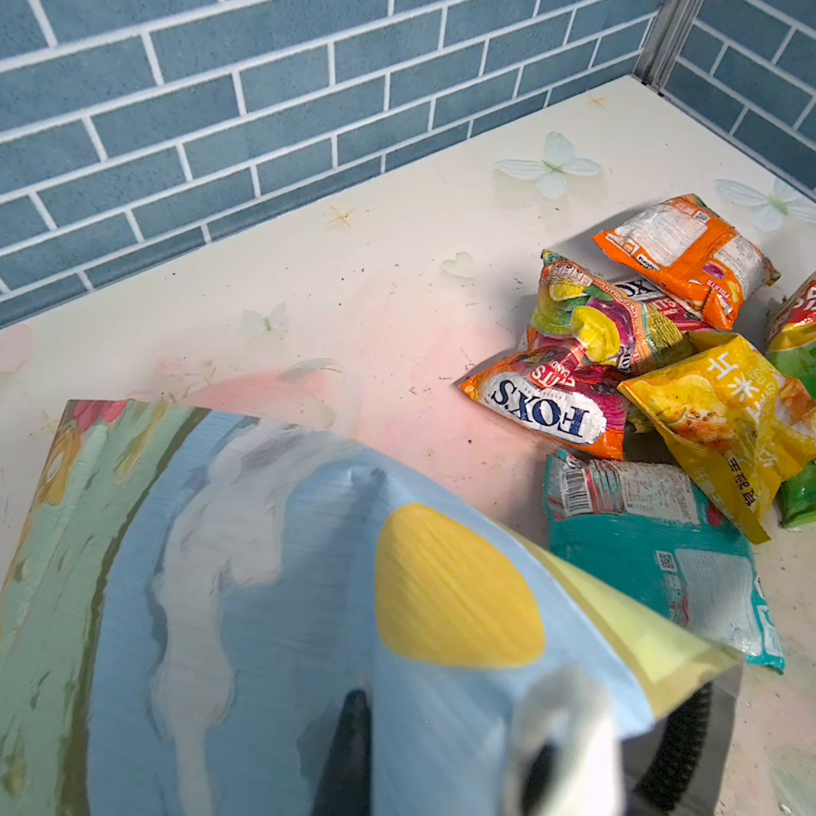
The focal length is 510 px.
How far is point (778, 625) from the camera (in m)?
0.348
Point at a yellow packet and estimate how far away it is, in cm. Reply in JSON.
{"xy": [739, 420], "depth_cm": 33.9}
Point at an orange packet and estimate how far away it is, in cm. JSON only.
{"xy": [674, 241], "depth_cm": 45.2}
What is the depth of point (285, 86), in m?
0.461
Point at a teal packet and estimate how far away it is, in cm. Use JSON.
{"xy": [639, 529], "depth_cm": 33.4}
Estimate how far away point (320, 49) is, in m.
0.454
